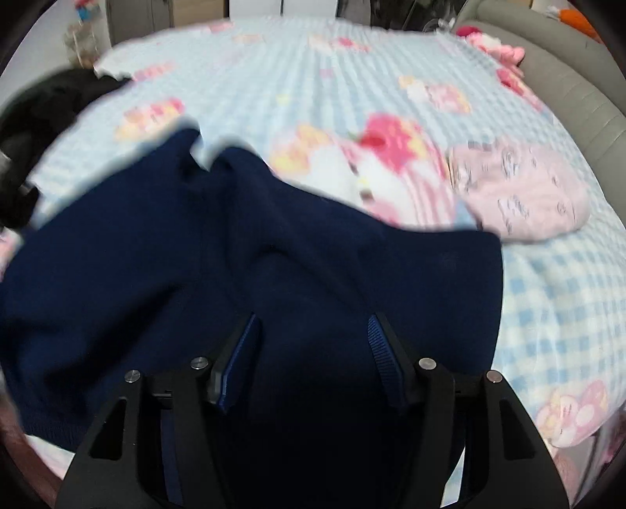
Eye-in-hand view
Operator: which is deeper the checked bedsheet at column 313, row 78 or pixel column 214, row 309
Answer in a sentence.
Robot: Depth comparison of the checked bedsheet at column 313, row 78 and pixel column 214, row 309: the farther is the checked bedsheet at column 313, row 78.
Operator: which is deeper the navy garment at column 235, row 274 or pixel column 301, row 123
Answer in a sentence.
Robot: Depth comparison of the navy garment at column 235, row 274 and pixel column 301, row 123: the farther is pixel column 301, row 123.
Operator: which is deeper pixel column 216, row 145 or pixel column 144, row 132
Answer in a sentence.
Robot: Depth comparison of pixel column 216, row 145 and pixel column 144, row 132: the farther is pixel column 144, row 132.
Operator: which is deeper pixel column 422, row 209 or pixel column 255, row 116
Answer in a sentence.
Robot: Depth comparison of pixel column 422, row 209 and pixel column 255, row 116: the farther is pixel column 255, row 116.
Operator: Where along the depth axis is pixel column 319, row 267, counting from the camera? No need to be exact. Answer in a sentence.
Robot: The distance between the lens and pixel column 319, row 267 is 145 mm.
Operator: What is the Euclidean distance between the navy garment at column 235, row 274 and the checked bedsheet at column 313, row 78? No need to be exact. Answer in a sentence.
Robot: Measured point to point, the navy garment at column 235, row 274 and the checked bedsheet at column 313, row 78 are 447 mm apart.
